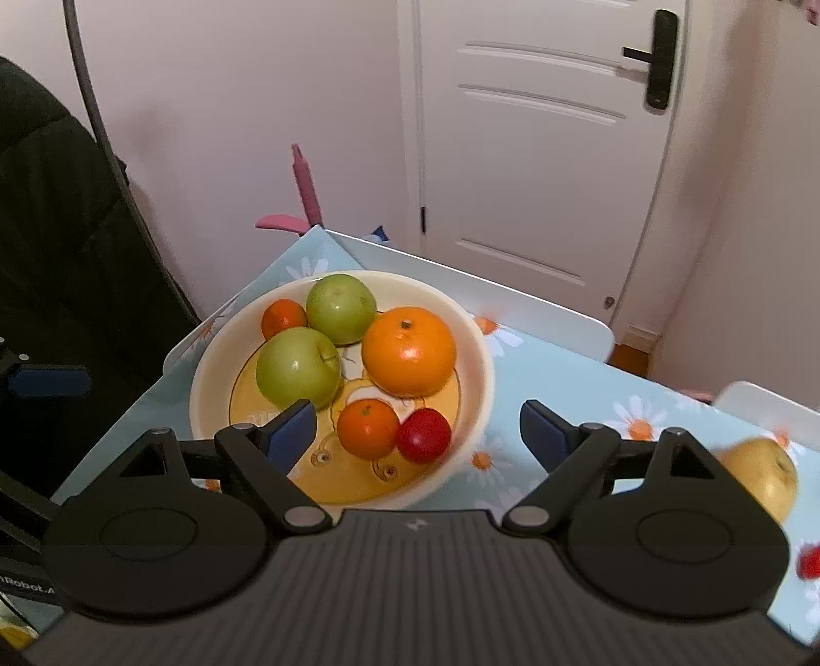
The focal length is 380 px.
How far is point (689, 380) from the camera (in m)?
0.738
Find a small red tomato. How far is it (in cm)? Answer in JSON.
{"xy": [423, 438], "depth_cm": 20.5}
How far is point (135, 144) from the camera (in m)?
0.497
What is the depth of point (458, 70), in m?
0.983
